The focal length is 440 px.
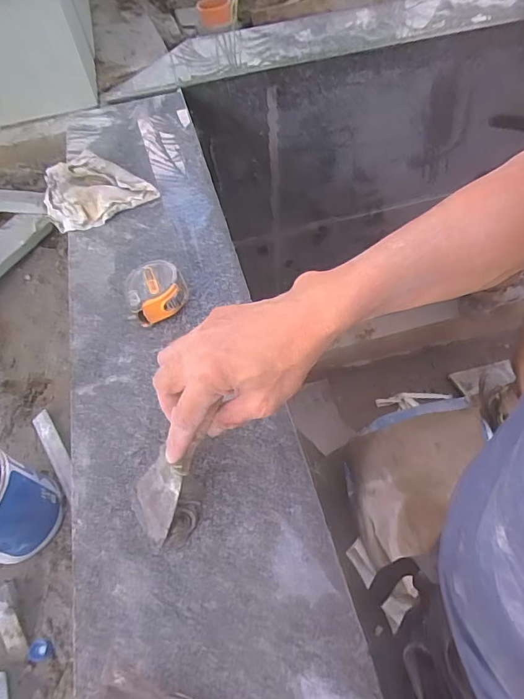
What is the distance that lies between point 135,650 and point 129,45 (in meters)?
1.269

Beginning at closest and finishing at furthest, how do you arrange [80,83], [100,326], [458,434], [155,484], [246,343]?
1. [246,343]
2. [155,484]
3. [100,326]
4. [80,83]
5. [458,434]

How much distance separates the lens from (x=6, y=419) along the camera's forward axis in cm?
61.3

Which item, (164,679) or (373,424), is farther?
(373,424)

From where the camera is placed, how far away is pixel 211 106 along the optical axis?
0.942 m

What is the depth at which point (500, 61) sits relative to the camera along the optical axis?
1.039m

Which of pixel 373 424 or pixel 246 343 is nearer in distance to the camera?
pixel 246 343

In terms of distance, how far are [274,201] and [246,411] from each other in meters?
0.943

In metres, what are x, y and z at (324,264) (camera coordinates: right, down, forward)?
(0.182, -0.247, 1.283)

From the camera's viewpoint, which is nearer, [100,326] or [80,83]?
[100,326]

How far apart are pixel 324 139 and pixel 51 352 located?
80.0 centimetres

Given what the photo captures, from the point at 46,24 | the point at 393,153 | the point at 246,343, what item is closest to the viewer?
the point at 246,343

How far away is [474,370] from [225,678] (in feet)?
5.985

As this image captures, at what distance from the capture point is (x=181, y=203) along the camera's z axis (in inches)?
26.11

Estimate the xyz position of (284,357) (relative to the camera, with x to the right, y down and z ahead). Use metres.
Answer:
(0.016, 0.006, 0.306)

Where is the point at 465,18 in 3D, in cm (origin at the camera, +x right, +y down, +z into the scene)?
(46.9, -76.2, 101.1)

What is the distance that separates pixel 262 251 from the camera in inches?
48.98

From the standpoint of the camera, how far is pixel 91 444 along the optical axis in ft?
1.471

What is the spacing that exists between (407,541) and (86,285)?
1165mm

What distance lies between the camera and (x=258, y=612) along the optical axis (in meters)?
0.355

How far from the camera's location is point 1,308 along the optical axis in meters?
0.740

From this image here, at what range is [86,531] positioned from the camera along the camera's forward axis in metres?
0.400

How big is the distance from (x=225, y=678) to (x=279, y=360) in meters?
0.245
